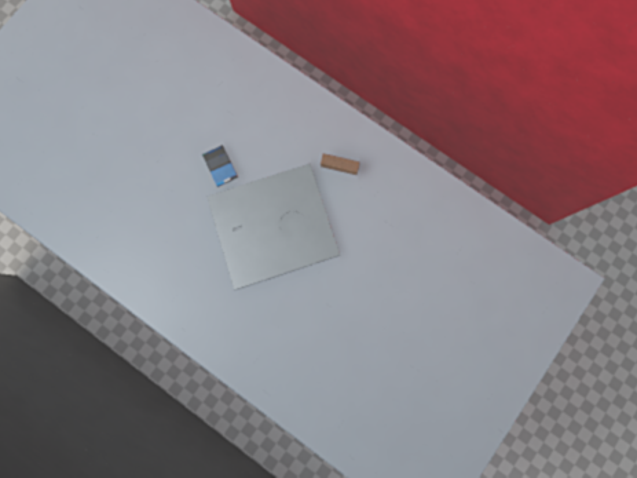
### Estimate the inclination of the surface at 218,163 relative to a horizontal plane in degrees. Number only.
0

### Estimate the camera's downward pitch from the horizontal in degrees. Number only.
82

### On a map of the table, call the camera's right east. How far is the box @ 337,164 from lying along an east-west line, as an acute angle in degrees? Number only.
14

